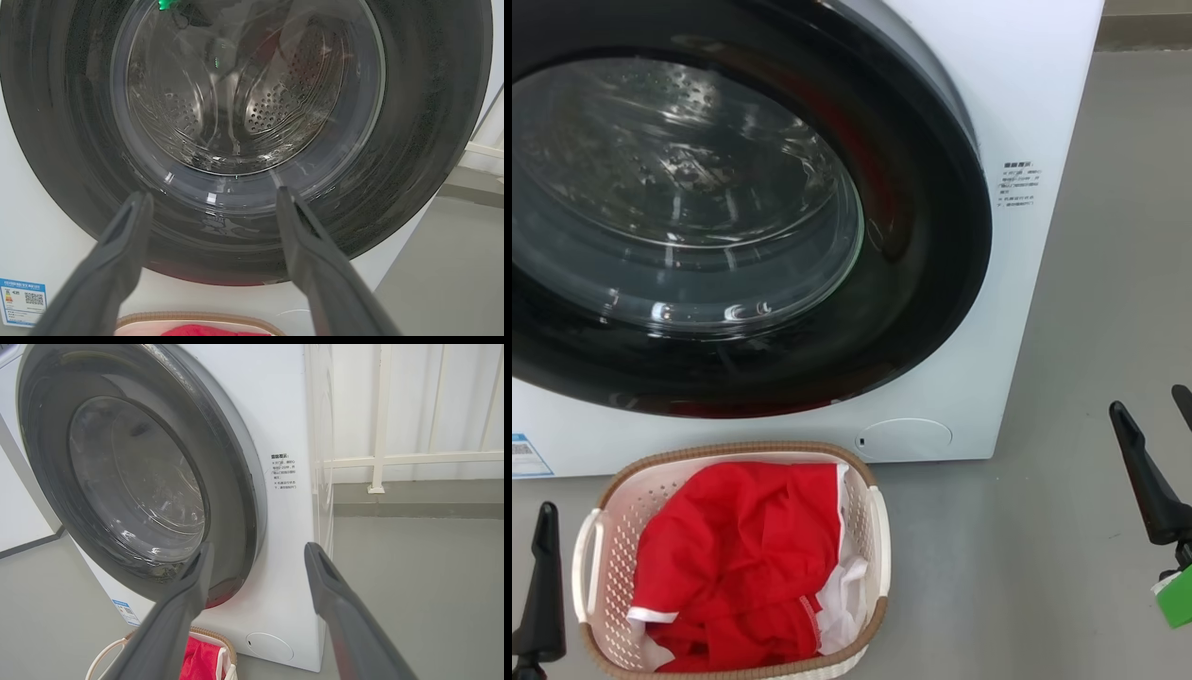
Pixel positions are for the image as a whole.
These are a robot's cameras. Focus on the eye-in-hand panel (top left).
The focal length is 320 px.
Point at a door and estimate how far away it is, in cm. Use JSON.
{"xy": [426, 78], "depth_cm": 29.8}
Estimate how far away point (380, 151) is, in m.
0.342
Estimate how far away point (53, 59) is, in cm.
27.5
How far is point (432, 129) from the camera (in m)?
0.316
